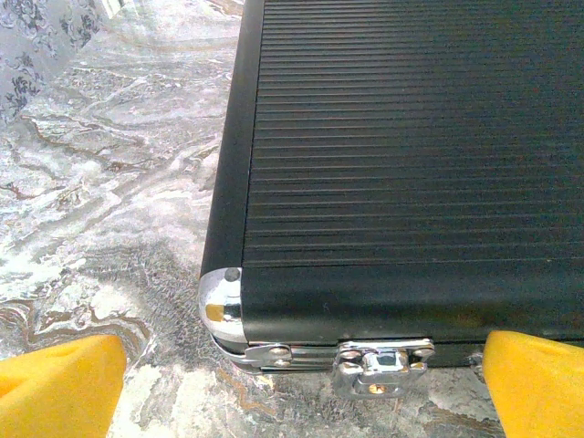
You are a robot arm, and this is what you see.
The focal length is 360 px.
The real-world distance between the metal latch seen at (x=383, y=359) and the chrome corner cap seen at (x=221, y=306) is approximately 4.7 cm.
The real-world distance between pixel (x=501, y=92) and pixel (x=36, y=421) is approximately 16.9 cm.
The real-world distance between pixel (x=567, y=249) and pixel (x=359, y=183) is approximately 5.9 cm.
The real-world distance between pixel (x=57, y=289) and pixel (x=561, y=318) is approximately 19.8 cm.
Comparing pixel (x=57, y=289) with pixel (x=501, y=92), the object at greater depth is pixel (x=57, y=289).
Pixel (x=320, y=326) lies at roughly 9.2 cm from the camera.
